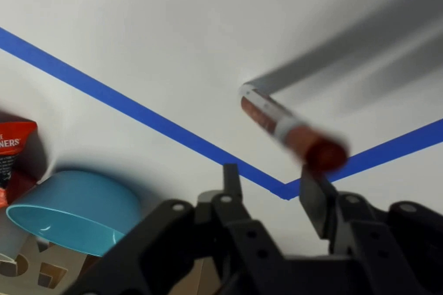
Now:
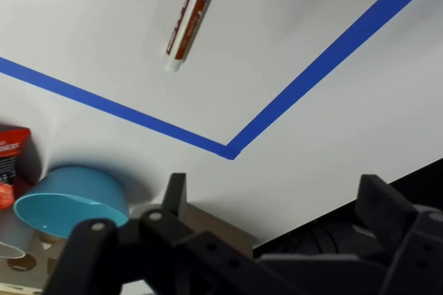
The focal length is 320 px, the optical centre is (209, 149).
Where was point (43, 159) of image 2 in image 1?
[50, 157]
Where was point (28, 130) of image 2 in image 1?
[34, 123]
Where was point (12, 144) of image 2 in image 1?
[11, 139]
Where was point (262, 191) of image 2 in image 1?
[308, 235]
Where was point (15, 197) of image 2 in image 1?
[8, 201]
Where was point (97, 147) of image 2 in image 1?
[118, 157]
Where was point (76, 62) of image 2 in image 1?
[109, 52]
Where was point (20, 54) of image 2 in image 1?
[31, 29]
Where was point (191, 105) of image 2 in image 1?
[255, 132]
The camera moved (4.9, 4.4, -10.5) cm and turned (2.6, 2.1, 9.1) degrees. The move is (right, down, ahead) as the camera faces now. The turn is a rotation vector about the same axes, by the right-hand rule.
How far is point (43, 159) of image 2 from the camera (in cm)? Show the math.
Same point in image 1: (50, 157)
Lens distortion: small
Without the rotation = (50, 157) rotated by (-2.6, -2.1, -9.1) degrees = (39, 198)
Parallax in y = 198 - 159 = 39 px
Pixels from centre = 198 - 149 = 49 px
Depth = (focal length * move down - pixels from centre * move ahead) / parallax = (320 * 4.4 - 49 * (-10.5)) / 39 = (1408 - (-514.5)) / 39 = 1922.5 / 39 = 49.3 cm
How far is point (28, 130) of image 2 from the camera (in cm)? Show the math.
Same point in image 1: (34, 123)
Lens distortion: small
Without the rotation = (34, 123) rotated by (-2.6, -2.1, -9.1) degrees = (18, 167)
Parallax in y = 167 - 130 = 37 px
Pixels from centre = 167 - 149 = 18 px
Depth = (focal length * move down - pixels from centre * move ahead) / parallax = (320 * 4.4 - 18 * (-10.5)) / 37 = (1408 - (-189)) / 37 = 1597 / 37 = 43.2 cm
